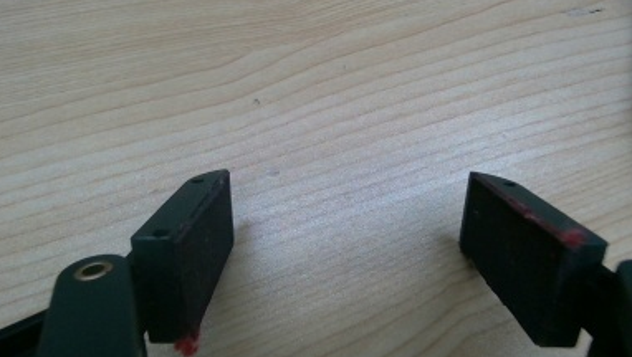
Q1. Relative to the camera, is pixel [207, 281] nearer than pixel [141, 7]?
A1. yep

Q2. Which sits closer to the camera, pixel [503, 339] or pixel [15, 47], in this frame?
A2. Looking at pixel [503, 339] and pixel [15, 47], the camera sits closer to pixel [503, 339].

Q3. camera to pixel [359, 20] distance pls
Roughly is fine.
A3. The distance from the camera to pixel [359, 20] comes out to 0.15 metres.

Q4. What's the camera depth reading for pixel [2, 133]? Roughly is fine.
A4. Seen from the camera, pixel [2, 133] lies at a depth of 0.12 metres.

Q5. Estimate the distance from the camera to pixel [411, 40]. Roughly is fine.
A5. Relative to the camera, pixel [411, 40] sits at a depth of 0.15 metres.

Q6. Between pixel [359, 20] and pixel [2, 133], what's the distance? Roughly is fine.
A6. The Euclidean distance from pixel [359, 20] to pixel [2, 133] measures 0.14 metres.

